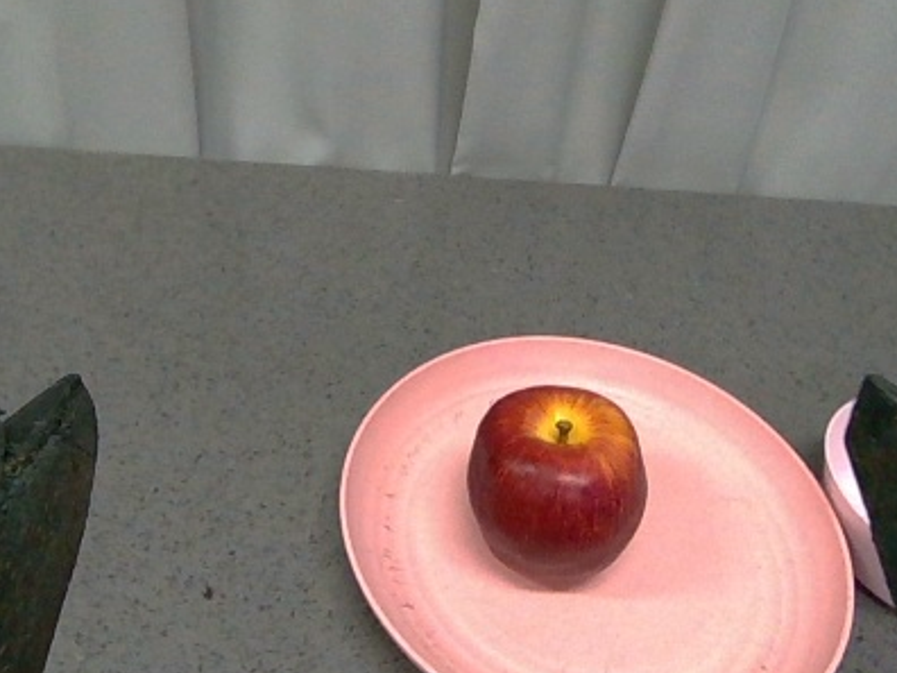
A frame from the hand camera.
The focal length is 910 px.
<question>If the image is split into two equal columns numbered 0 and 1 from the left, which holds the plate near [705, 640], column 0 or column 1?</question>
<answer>column 1</answer>
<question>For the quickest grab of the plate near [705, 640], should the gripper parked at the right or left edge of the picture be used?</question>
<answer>right</answer>
